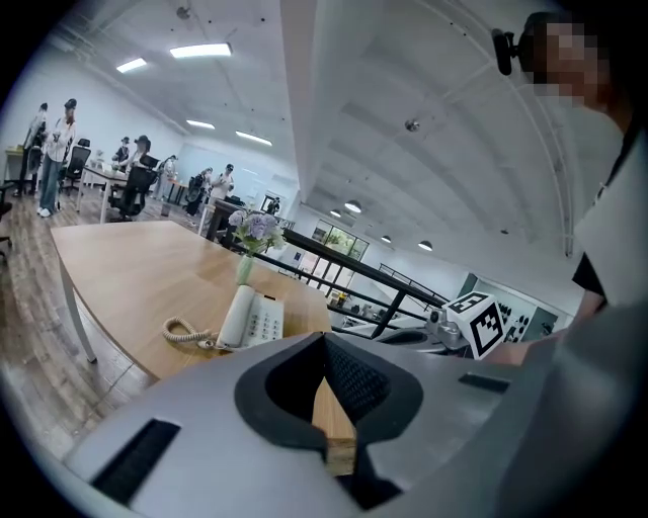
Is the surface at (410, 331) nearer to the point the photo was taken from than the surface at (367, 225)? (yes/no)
Yes
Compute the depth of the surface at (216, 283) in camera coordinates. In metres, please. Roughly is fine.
The camera is 0.5 meters from the surface at (216, 283).
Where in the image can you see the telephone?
(250, 319)
